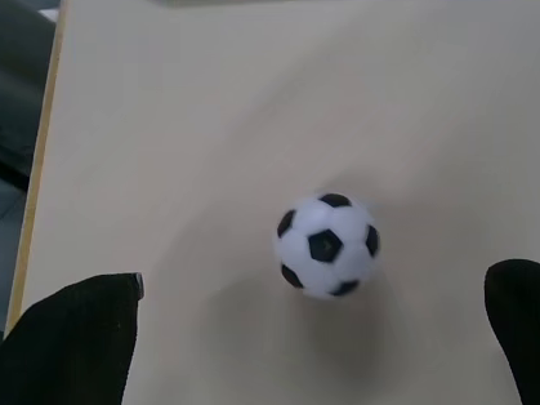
[INFO] width across the tiny black-and-white soccer ball: 2.2 cm
[INFO] measured depth of the tiny black-and-white soccer ball: 10.5 cm
